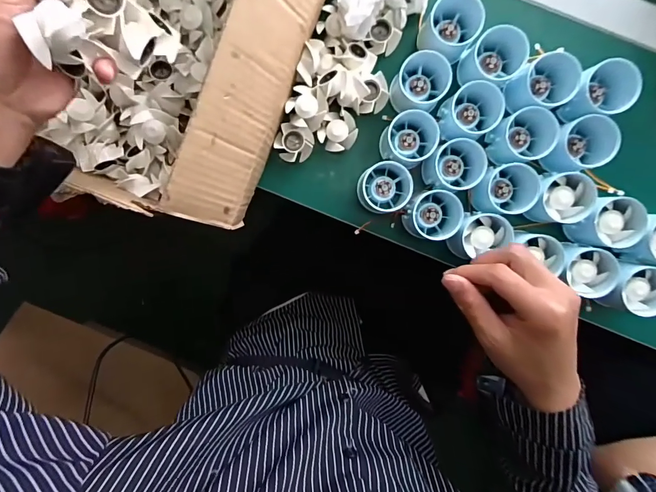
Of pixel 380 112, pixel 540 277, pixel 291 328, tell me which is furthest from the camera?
pixel 291 328

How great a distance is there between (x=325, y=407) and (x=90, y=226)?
3.237 ft

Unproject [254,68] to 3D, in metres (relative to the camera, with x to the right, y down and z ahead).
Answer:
(-0.069, -0.164, 0.339)

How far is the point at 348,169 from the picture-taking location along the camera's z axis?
0.439 metres

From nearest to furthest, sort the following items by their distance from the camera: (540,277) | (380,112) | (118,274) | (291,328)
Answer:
(540,277) < (380,112) < (291,328) < (118,274)

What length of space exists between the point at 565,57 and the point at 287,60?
281mm

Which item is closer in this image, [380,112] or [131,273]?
[380,112]

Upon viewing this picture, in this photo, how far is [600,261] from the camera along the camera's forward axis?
410 mm

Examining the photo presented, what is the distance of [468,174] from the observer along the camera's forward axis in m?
0.425

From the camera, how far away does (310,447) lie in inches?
17.92

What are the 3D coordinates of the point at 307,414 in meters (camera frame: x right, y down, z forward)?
(-0.028, 0.218, 0.477)

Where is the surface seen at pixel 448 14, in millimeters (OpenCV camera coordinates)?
(128, -249, 407)

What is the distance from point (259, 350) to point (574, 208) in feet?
1.435

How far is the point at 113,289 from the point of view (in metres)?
1.179

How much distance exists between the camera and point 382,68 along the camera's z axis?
432 mm

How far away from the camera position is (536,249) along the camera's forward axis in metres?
0.410

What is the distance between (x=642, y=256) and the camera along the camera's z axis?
1.334 ft

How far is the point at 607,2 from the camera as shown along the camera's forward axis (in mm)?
434

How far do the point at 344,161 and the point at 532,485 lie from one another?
1.280 ft

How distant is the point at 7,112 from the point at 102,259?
3.485ft

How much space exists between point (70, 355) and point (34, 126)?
0.803 m

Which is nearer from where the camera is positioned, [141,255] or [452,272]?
[452,272]

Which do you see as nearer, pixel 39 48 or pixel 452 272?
pixel 39 48
